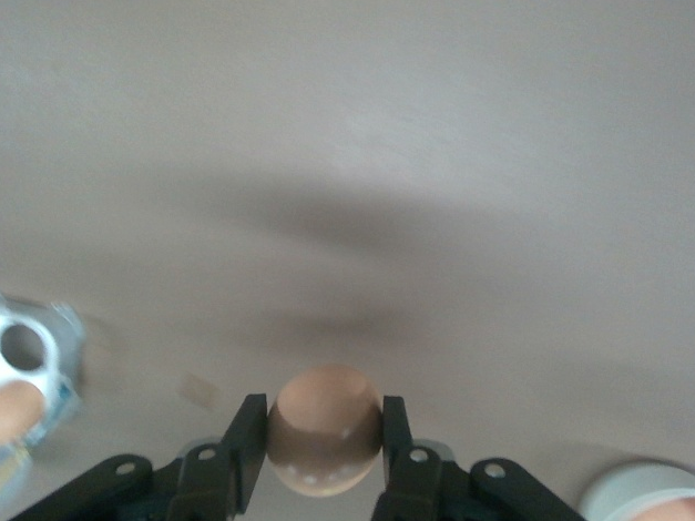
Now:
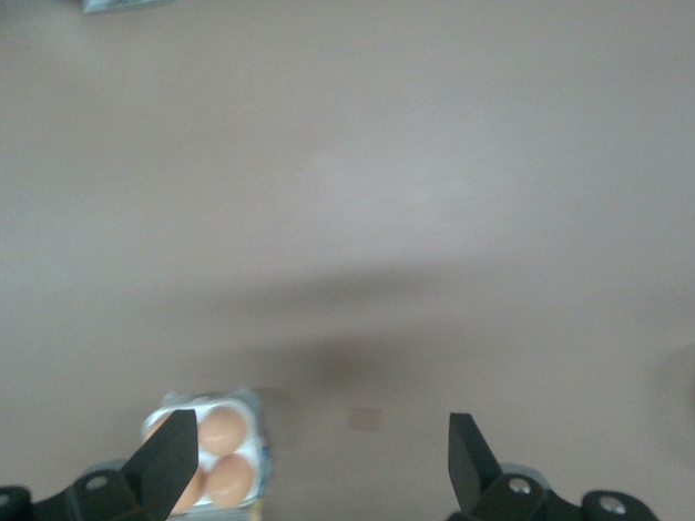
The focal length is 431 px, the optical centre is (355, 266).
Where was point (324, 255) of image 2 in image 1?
[209, 185]
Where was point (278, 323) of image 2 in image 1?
[130, 247]
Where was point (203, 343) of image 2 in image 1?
[32, 237]
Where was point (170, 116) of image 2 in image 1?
out of view
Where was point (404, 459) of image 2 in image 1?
hidden
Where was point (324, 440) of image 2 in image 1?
[147, 398]
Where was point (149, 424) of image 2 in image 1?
out of view
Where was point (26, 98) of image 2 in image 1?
out of view
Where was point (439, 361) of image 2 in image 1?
[306, 360]
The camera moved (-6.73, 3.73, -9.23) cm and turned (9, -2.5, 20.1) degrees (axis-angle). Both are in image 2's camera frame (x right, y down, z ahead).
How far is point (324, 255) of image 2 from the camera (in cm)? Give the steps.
Same point in image 1: (209, 185)
Lens distortion: small
Without the rotation = (209, 185) rotated by (-9, 2.5, -20.1) degrees = (224, 303)
Disparity in x = 224 - 324 = -100 px
Pixels from centre = 224 - 355 = -131 px
Depth = (focal length * move right - pixels from centre * move ahead) / disparity = (431 * (-6.73) - (-131) * (-9.23)) / (-100) = (-2900.63 - 1209.13) / (-100) = -4109.76 / (-100) = 41.1 cm
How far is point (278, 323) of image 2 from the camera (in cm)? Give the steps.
Same point in image 1: (130, 247)
Lens distortion: small
Without the rotation = (130, 247) rotated by (-9, 2.5, -20.1) degrees = (168, 389)
Disparity in x = 168 - 278 = -110 px
Pixels from centre = 168 - 355 = -187 px
Depth = (focal length * move right - pixels from centre * move ahead) / disparity = (431 * (-6.73) - (-187) * (-9.23)) / (-110) = (-2900.63 - 1726.01) / (-110) = -4626.64 / (-110) = 42.1 cm
